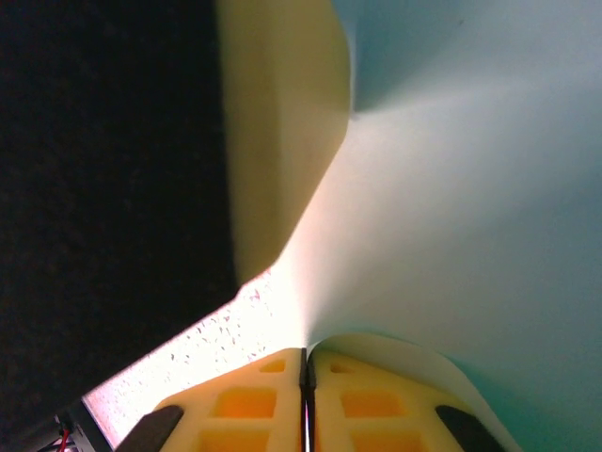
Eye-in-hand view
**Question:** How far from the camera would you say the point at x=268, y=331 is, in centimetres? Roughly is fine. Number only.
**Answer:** 10

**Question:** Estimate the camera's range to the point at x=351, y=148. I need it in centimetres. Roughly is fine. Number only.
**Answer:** 7

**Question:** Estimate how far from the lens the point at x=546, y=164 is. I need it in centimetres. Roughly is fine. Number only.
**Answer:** 5

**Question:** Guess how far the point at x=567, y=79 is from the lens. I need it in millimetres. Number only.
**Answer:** 45

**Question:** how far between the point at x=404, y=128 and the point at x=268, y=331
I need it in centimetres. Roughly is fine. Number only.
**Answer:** 7

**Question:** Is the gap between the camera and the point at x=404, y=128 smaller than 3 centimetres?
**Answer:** no

